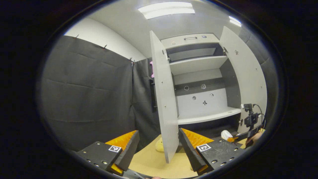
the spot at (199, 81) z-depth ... 65.3 cm
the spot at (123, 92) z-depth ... 106.7 cm
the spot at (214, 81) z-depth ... 60.4 cm
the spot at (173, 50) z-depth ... 56.6 cm
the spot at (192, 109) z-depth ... 66.7 cm
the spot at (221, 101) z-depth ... 57.8 cm
